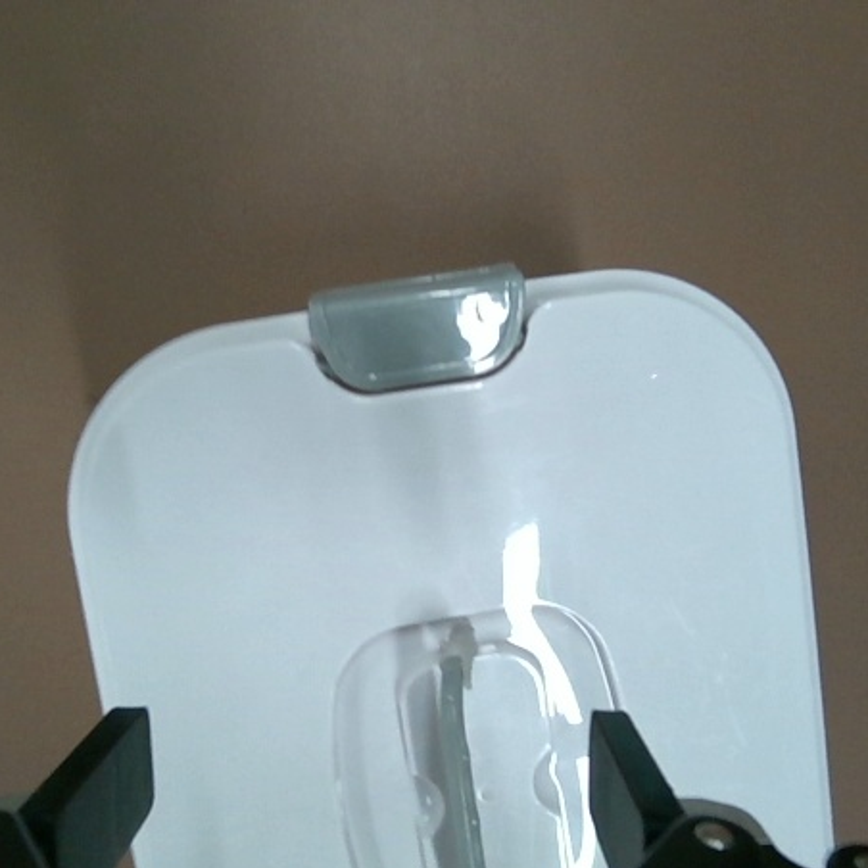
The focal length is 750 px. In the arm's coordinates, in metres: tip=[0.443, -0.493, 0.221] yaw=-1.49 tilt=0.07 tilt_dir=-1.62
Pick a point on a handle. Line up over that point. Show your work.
Handle: at (461, 772)
Going straight down, the gripper lands at: (369, 642)
Gap right in the image ≈ 0.028 m
Gap up in the image ≈ -0.045 m
Image right, in the arm's axes = (cos(yaw), sin(yaw)) = (cos(-1.49), sin(-1.49)) = (0.081, -0.997)
Image up, in the arm's axes = (-sin(yaw), cos(yaw)) = (0.997, 0.081)
Move = gap right · image right + gap up · image up = 0.028 · (0.081, -0.997) + (-0.045) · (0.997, 0.081) = (-0.043, -0.032) m
Goal = tip + move = (0.443, -0.493) + (-0.043, -0.032) = (0.400, -0.525) m
Distance to move = √((-0.043)² + (-0.032)²) = 0.054 m
Already lined up (within 0.02 m)? 0.054 ≥ 0.02, so no
